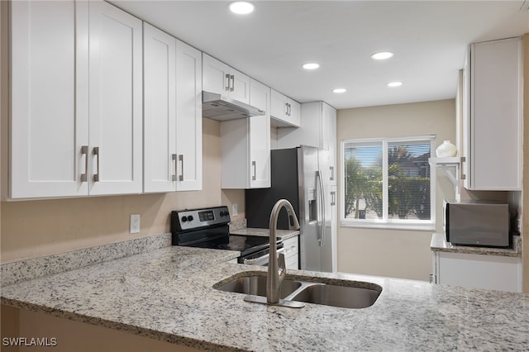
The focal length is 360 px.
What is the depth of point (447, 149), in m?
3.275
